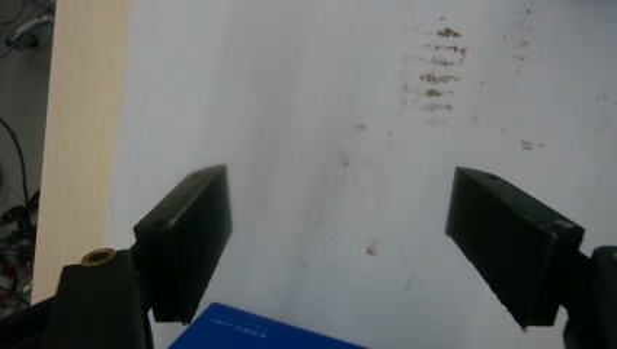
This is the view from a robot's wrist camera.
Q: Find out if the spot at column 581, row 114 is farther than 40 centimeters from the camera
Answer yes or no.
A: no
